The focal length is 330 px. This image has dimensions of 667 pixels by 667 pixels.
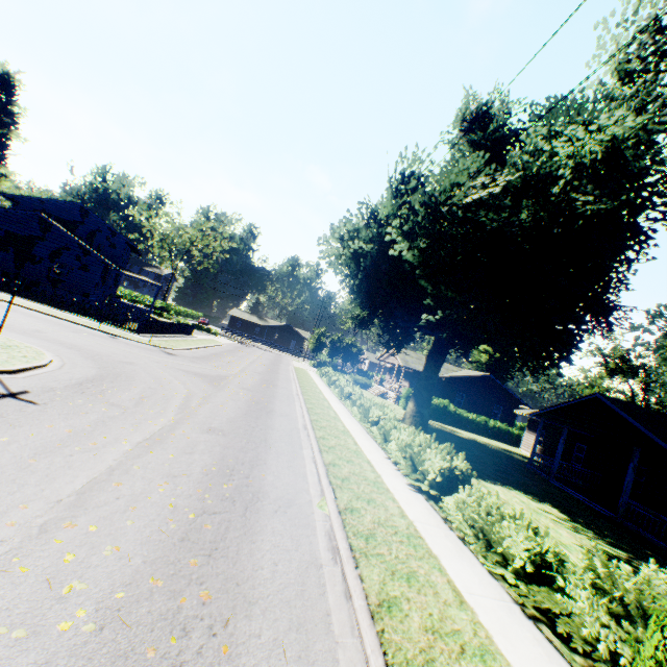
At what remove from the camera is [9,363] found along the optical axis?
951cm

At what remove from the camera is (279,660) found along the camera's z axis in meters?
3.56

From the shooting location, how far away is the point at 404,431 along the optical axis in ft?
47.9

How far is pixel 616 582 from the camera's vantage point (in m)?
5.42

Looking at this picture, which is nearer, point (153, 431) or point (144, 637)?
point (144, 637)

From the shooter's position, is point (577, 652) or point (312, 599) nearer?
point (312, 599)

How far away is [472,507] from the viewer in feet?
27.3

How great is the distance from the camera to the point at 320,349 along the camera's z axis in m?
56.8

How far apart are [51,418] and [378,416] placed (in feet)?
42.6

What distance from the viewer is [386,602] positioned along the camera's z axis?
4816mm

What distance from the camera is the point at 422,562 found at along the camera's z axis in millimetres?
6238

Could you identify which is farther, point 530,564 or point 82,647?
point 530,564

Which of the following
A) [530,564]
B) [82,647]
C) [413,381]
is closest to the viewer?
[82,647]

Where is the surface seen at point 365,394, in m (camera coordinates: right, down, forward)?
(3.62, 6.94, 37.94)

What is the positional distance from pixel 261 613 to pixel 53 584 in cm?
229

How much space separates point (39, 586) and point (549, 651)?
22.2 feet

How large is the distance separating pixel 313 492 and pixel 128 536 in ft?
13.8

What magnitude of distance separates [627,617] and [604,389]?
76707mm

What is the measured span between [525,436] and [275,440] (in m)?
30.8

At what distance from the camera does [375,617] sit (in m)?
4.47

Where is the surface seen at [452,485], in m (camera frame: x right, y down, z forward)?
(3.64, 4.63, 10.17)

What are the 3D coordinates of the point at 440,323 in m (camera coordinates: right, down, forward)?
(6.13, -0.57, 19.12)

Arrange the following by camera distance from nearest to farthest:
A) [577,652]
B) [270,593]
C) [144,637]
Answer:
[144,637], [270,593], [577,652]
